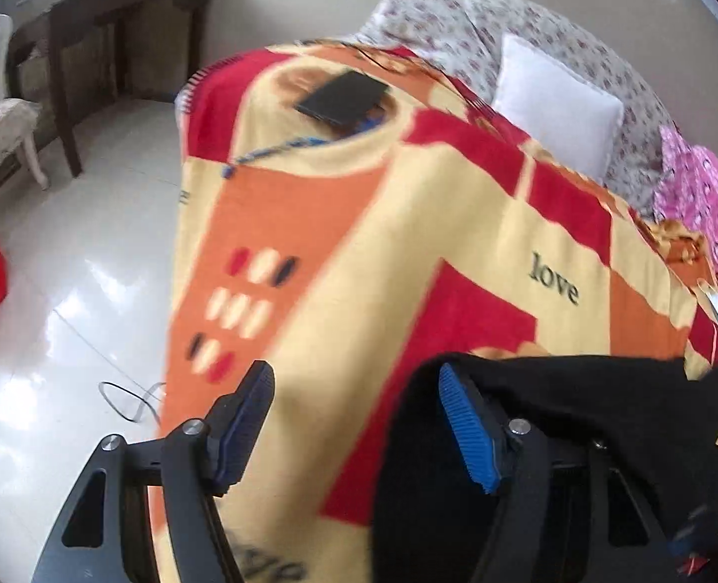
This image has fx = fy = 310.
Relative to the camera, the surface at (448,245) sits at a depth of 19.5 cm.
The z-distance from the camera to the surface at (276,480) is 10.0 cm.
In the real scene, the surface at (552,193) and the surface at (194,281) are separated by 40.1 cm, point to point.
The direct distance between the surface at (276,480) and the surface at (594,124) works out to 92.7 cm.
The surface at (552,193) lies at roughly 23.8 cm from the camera.
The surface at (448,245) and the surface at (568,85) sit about 77.2 cm from each other.
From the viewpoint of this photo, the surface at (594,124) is 53.2 cm away.
